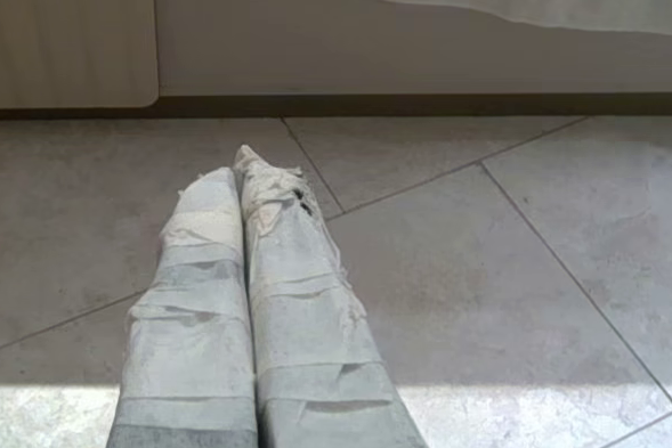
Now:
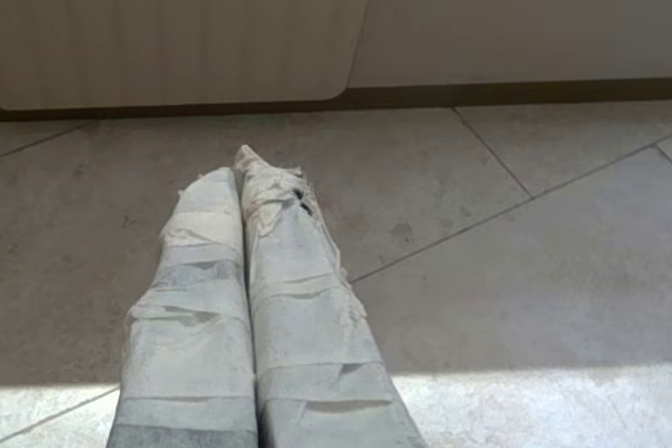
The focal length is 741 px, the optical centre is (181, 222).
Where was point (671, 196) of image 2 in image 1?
[484, 215]
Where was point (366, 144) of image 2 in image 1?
[187, 153]
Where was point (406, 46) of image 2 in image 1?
[213, 56]
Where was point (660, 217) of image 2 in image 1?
[469, 235]
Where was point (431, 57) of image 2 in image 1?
[242, 68]
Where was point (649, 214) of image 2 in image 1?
[459, 233]
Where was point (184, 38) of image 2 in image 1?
out of view
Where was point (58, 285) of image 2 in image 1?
out of view
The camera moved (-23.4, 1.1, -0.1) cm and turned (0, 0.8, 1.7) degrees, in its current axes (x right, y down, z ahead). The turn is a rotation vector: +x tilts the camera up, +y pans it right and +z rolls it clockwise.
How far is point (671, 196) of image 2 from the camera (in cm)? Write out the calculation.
Same point in image 1: (484, 215)
Lens distortion: small
Corrected for the turn = (484, 215) rotated by (0, -0.8, -1.7) degrees = (472, 206)
Disparity in x = 472 - 671 = -199 px
Pixels from centre = 472 - 181 = 291 px
Depth = (focal length * move right - pixels from centre * move ahead) / disparity = (741 * (-23.4) - 291 * (-0.1)) / (-199) = (-17339.4 - (-29.1)) / (-199) = -17310.3 / (-199) = 87.0 cm
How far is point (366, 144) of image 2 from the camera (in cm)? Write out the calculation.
Same point in image 1: (187, 153)
Lens distortion: small
Corrected for the turn = (187, 153) rotated by (0, -0.8, -1.7) degrees = (175, 153)
Disparity in x = 175 - 366 = -191 px
Pixels from centre = 175 - 181 = -6 px
Depth = (focal length * move right - pixels from centre * move ahead) / disparity = (741 * (-23.4) - (-6) * (-0.1)) / (-191) = (-17339.4 - 0.6) / (-191) = -17340 / (-191) = 90.8 cm
